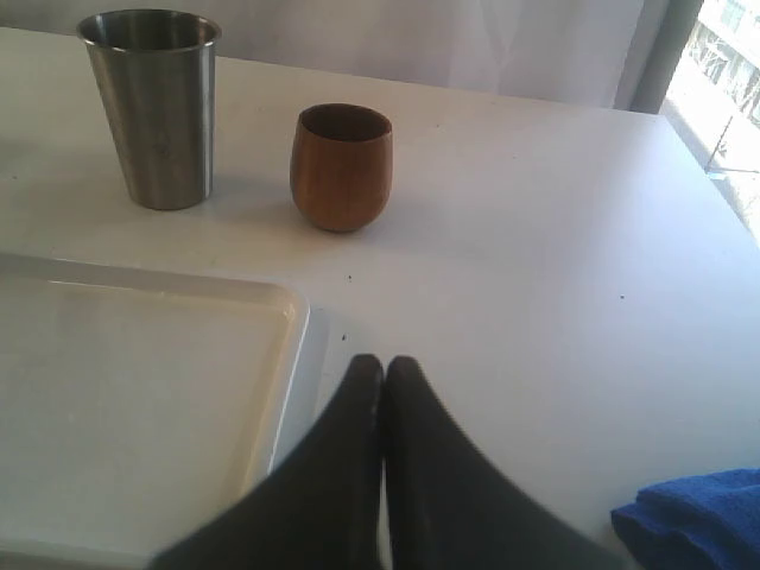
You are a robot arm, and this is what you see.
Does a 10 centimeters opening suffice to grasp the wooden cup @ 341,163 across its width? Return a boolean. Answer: True
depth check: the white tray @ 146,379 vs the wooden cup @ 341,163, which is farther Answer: The wooden cup
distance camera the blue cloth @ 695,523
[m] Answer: 0.240 meters
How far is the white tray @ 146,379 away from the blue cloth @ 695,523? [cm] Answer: 26.5 centimeters
